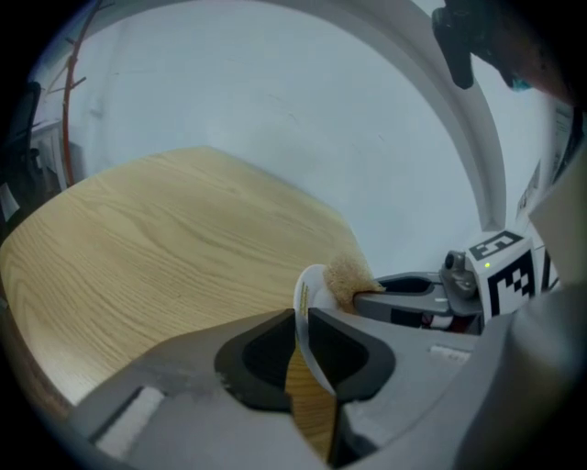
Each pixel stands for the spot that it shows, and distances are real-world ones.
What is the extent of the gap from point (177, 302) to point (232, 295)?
0.168 ft

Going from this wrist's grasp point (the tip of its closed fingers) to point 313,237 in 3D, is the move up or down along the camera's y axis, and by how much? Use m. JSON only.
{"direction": "up", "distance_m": 0.052}

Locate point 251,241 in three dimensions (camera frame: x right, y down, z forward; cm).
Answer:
(-6.1, 0.7, 18.8)

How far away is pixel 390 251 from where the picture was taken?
641 millimetres

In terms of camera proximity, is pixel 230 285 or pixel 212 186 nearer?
pixel 230 285

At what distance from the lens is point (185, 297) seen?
0.098m

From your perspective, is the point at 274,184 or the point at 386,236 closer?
the point at 274,184

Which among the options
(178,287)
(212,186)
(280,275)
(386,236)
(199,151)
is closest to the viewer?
(178,287)

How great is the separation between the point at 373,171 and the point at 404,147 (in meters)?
0.153

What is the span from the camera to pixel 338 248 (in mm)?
303

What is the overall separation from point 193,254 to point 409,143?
679mm

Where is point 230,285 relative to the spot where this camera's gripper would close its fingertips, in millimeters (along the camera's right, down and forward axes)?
(-75, -3, 21)

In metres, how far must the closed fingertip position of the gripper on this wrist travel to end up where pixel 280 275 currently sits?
0.068

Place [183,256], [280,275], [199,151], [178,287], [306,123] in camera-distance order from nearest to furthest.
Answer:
[178,287] → [183,256] → [280,275] → [199,151] → [306,123]

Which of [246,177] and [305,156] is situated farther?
[305,156]

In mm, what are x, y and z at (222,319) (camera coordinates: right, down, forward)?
(-64, 74, 103)

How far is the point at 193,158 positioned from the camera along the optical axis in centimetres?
28.0

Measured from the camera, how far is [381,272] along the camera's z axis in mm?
729

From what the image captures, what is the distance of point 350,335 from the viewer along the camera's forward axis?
2.39 inches

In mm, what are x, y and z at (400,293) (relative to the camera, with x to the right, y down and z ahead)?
(112, 61, 121)

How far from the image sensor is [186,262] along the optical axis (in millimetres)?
119

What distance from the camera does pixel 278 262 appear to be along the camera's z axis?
187 mm

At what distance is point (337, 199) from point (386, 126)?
0.318 metres

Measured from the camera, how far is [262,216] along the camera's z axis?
0.246 meters

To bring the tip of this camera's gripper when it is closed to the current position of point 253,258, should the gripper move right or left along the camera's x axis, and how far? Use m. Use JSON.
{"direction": "left", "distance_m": 0.061}

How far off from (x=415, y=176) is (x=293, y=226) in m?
0.560

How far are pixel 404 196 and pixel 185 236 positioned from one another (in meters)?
0.702
